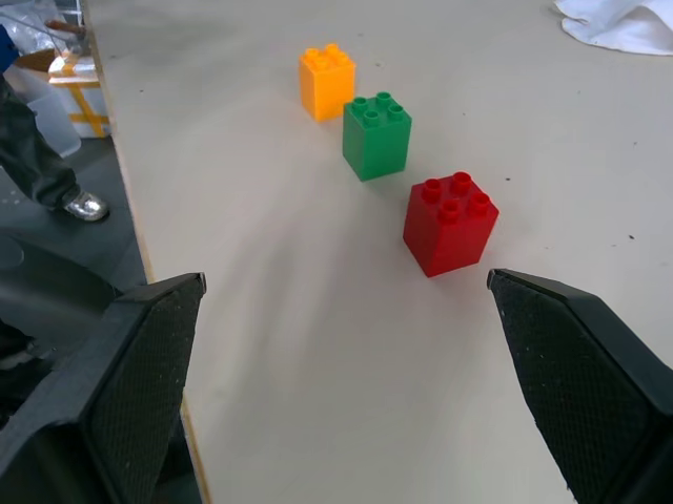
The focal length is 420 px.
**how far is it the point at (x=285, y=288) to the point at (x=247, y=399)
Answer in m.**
0.057 metres.

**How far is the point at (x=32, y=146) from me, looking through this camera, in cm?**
109.2 centimetres.

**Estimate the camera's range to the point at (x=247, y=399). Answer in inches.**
6.6 inches.

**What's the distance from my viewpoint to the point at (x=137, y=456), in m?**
0.065 metres.

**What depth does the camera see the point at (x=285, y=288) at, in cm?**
20.5 centimetres.

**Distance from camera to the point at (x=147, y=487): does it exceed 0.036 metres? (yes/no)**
Yes.

